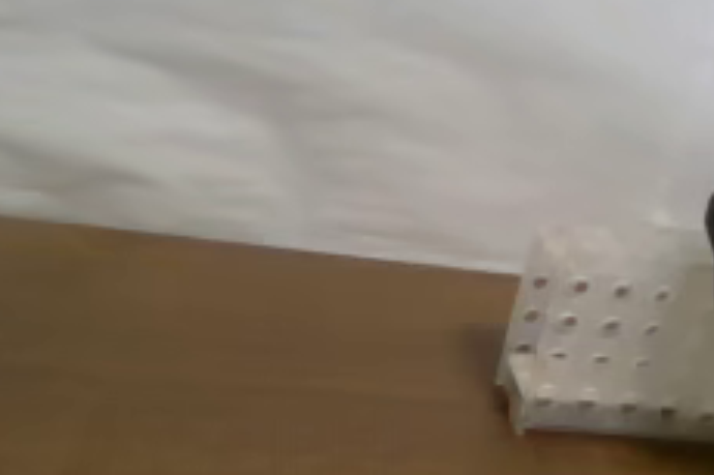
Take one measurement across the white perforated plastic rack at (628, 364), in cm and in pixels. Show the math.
Real span ≈ 10.5 cm
Edge pixels: (677, 438), (692, 234)
Span in the image = √((692 - 677)² + (438 - 234)²) = 205 px
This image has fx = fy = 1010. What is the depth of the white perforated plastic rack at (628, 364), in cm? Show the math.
Depth = focal length × real span / span in the image = 1010 × 10.5 / 205 = 51.7 cm
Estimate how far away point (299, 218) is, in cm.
62.4
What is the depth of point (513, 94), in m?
0.601
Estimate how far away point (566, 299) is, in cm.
47.8
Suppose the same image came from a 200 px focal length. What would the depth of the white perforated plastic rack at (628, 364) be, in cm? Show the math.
Depth = focal length × real span / span in the image = 200 × 10.5 / 205 = 10.2 cm
